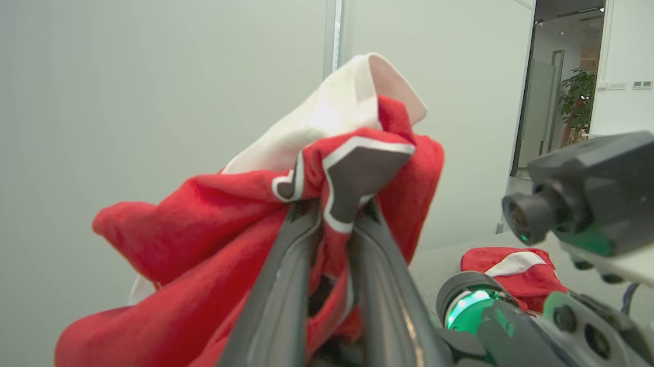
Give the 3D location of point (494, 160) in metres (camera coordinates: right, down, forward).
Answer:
(0.736, -0.101, 1.249)

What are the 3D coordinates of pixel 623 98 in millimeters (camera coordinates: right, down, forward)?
(3040, -859, 2745)

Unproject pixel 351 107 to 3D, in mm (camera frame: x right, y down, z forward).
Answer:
(8, -23, 86)

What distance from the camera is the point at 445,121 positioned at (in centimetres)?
104.8

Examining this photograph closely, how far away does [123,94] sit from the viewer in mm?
569

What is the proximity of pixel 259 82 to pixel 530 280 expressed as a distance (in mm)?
690

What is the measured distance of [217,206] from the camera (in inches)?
3.76

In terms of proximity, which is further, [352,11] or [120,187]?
[352,11]

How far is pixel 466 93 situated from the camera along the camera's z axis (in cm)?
107.0

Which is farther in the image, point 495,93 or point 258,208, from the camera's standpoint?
point 495,93

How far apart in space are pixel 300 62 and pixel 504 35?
901 millimetres

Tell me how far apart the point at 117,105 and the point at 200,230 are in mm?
639

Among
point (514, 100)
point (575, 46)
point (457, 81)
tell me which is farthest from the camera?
point (575, 46)

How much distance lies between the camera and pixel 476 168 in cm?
119.8

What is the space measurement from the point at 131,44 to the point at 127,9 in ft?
0.23

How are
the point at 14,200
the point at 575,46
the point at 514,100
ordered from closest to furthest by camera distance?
the point at 14,200 → the point at 514,100 → the point at 575,46

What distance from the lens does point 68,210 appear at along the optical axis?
22.44 inches

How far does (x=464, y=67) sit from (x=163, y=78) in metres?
0.99

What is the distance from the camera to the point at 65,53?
0.51 m

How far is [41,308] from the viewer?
583mm

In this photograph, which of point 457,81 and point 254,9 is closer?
point 254,9

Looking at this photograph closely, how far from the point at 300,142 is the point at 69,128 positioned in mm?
678

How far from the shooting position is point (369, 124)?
0.273 feet
